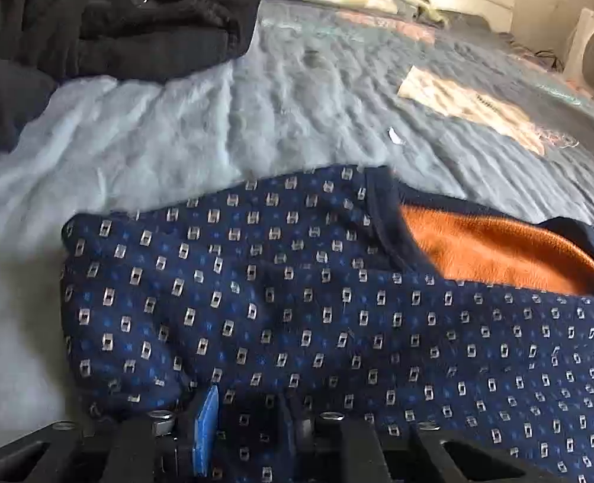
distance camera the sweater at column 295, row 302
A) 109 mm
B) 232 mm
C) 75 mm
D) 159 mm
D
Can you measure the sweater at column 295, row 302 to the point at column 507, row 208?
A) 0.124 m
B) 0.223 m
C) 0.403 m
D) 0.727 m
B
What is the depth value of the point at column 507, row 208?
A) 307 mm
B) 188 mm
A
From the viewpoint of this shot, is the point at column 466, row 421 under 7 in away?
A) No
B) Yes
B
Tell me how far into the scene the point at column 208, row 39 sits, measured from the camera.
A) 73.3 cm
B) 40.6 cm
B
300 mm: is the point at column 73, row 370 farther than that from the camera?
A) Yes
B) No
B
